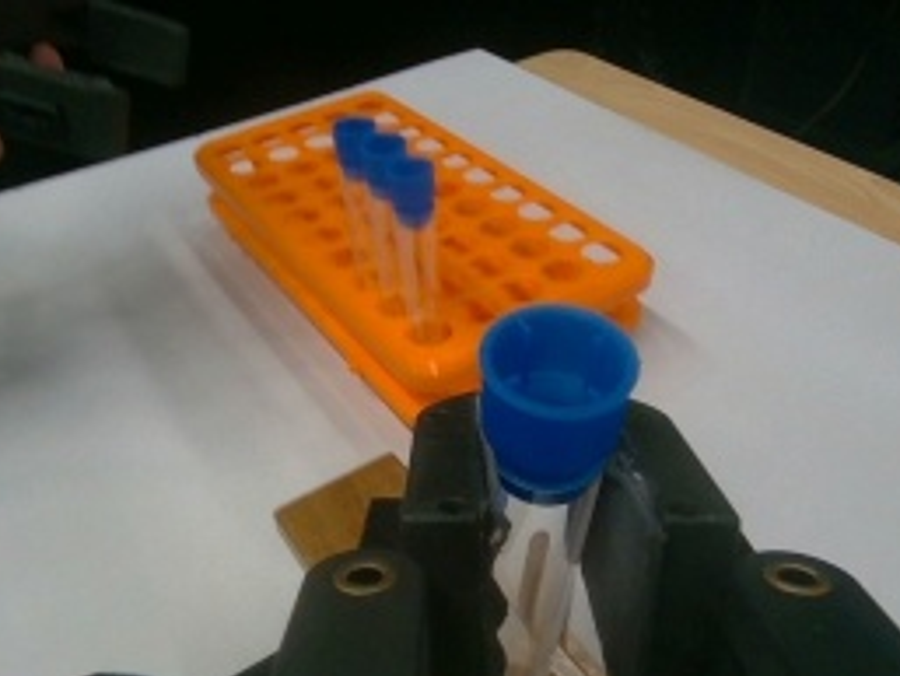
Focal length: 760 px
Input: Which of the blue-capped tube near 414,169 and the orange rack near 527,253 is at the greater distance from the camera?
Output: the orange rack
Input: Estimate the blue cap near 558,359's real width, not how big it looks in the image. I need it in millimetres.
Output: 14 millimetres
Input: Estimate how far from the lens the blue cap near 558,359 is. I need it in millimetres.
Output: 78 millimetres
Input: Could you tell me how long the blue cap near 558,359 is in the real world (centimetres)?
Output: 2.0 centimetres
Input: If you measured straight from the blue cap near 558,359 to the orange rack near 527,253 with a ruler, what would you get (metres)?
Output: 0.275 metres
